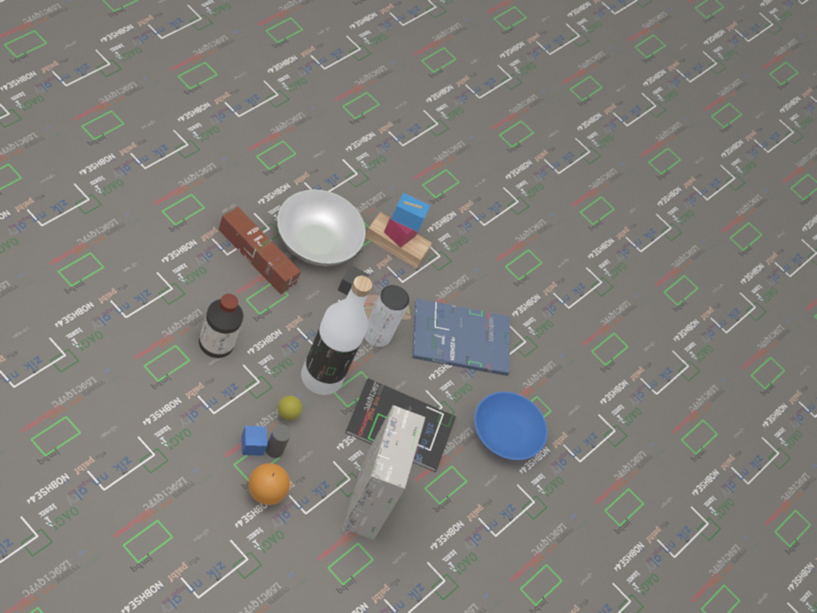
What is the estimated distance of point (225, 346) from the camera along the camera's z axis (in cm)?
251.9

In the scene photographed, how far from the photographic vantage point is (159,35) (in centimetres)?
291.6

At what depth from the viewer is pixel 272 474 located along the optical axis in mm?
2385

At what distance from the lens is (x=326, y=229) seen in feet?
9.061

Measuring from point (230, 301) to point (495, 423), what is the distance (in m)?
0.536

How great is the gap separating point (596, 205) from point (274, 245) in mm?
717

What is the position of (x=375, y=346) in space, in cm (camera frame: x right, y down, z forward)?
(-6.0, 7.2, 264.5)

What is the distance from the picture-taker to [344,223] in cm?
276.4

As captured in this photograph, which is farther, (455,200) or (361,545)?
(455,200)

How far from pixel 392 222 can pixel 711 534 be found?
0.814 metres

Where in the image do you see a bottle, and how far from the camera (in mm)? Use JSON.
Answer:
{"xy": [221, 326], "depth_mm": 2469}

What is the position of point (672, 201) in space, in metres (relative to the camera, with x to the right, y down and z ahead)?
(0.553, -0.220, 3.051)

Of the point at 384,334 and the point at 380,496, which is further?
the point at 384,334

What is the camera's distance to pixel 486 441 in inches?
102.03

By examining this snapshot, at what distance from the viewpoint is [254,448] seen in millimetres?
2446

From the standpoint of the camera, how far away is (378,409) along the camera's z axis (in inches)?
101.16

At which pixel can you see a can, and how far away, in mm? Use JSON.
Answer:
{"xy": [386, 315], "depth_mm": 2564}

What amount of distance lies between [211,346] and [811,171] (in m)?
1.462

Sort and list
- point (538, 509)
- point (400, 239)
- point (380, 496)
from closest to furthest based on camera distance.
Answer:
1. point (380, 496)
2. point (538, 509)
3. point (400, 239)
